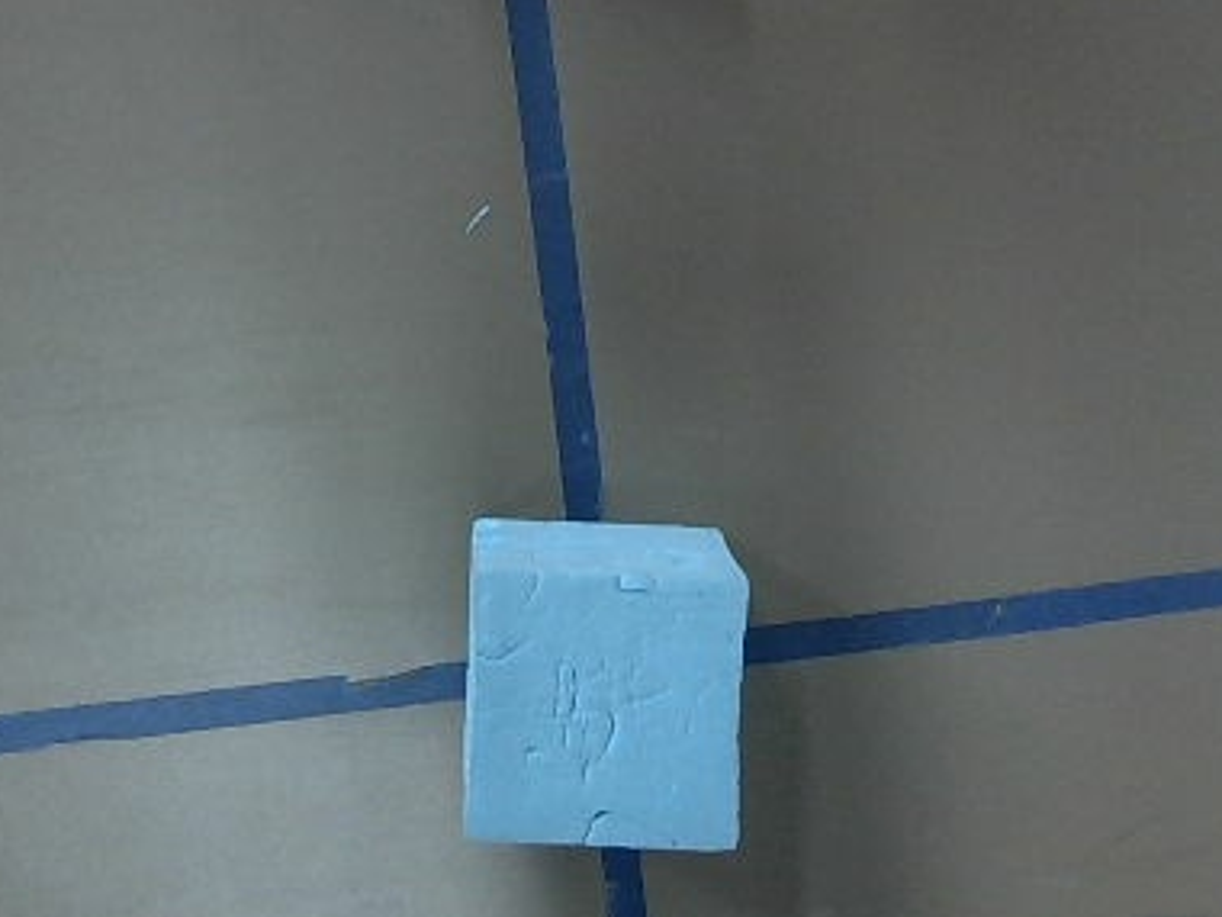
[request] How much jaw opening does the block at (602, 683) require (cm)?
[reply] Looks like 5.9 centimeters.
[request] If I'm looking through this camera, how far away is the block at (602, 683) (cm)?
[reply] The block at (602, 683) sits about 32.7 centimeters away.
